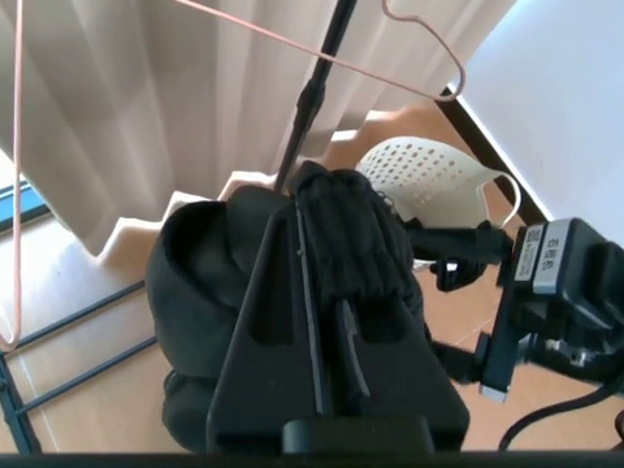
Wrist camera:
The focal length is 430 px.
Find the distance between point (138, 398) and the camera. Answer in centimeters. Roughly 109.9 centimeters
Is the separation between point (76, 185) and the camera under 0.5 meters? No
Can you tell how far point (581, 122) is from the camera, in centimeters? Roughly 129.8 centimeters
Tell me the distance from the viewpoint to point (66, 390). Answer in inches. Roughly 41.7 inches
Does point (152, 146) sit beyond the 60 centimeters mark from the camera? Yes
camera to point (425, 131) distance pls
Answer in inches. Roughly 66.0 inches
